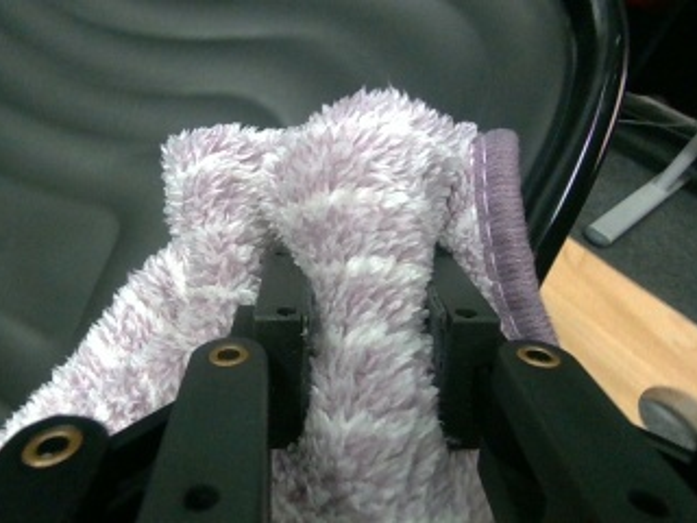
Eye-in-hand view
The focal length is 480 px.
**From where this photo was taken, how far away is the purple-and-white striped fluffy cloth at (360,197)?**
Its depth is about 9.6 cm.

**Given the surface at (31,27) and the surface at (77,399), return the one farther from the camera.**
It's the surface at (31,27).

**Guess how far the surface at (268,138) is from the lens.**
Depth: 12.8 cm.

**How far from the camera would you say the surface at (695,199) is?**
Maybe 148.9 cm.

